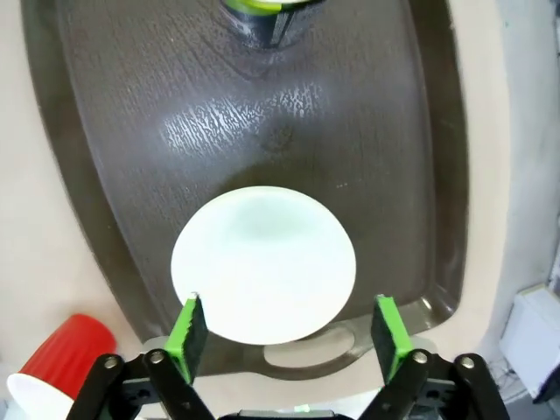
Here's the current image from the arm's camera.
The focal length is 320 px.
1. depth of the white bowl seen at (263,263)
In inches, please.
7.4 inches
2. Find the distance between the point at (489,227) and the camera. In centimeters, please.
25.2 centimeters
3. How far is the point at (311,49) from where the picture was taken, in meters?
0.185 meters
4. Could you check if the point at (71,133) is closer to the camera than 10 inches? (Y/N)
Y
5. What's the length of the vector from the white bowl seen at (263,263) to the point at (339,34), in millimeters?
155 millimeters
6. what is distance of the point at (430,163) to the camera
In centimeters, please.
22.1 centimeters
